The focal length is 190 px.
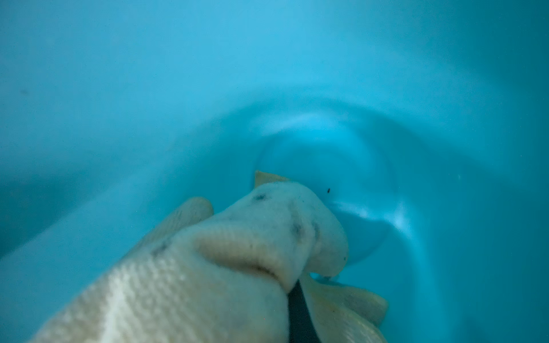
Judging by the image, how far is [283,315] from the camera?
0.06 metres

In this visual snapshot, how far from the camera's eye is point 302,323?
0.205ft
